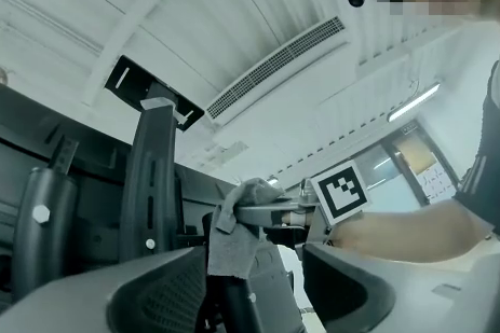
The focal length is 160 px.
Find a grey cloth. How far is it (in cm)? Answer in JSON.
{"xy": [232, 248], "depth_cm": 21.5}
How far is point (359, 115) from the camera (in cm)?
262.9
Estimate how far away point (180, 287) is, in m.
0.064
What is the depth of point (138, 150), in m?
0.213
